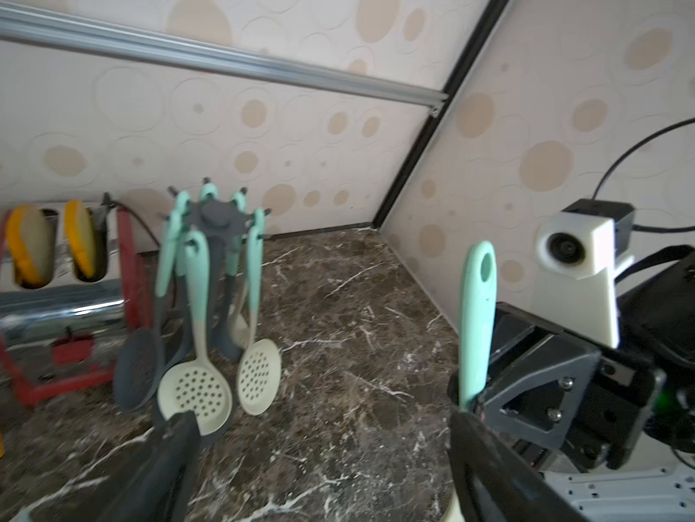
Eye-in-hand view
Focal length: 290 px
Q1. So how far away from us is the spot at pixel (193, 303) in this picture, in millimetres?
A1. Roughly 276 millimetres.

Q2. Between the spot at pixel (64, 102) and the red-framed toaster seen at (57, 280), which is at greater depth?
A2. The spot at pixel (64, 102).

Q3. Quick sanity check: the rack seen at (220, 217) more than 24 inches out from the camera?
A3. No.

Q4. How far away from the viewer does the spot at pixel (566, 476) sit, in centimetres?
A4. Roughly 49.3 centimetres.

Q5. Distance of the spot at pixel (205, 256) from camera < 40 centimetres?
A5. Yes.

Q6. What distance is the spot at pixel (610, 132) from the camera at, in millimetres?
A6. Roughly 625 millimetres.

